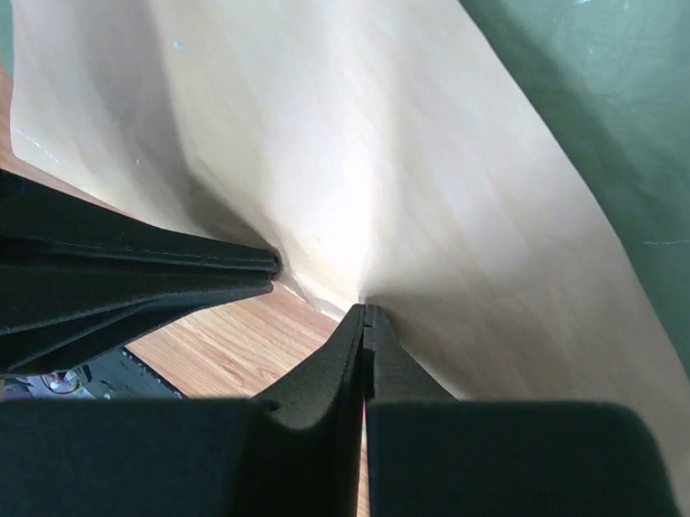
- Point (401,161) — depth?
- ~11.6 cm
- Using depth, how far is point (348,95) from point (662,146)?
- ~7.0 cm
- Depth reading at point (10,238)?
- ~12.1 cm
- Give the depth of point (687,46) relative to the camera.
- ~7.0 cm
